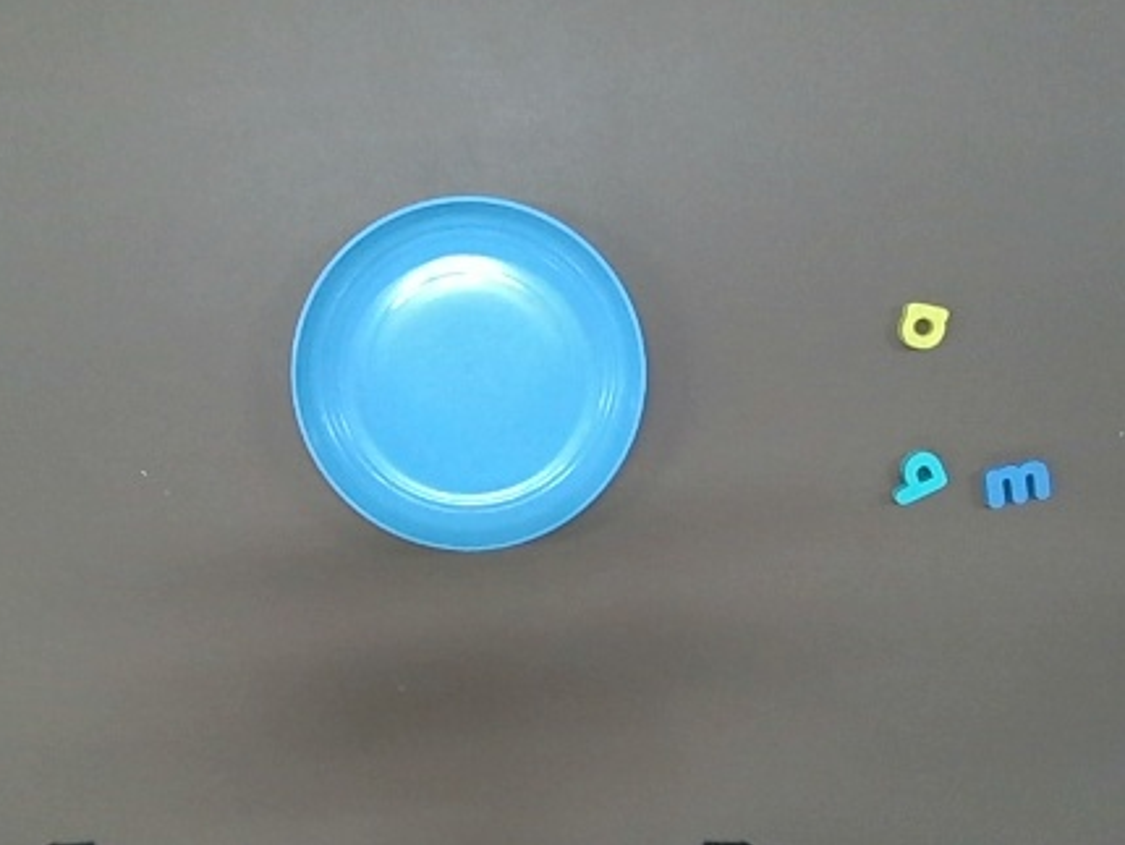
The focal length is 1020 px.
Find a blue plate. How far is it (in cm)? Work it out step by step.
Pixel: (469, 354)
Opposite edges: (469, 197), (469, 550)
Apparent span = 550 − 197 = 353 px
Physical span ≈ 19.7 cm
Depth = focal length × physical span ÷ apparent span = 1020 × 19.7 ÷ 353 = 56.9 cm
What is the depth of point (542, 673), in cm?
62.3
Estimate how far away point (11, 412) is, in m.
0.598
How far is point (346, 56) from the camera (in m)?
0.560
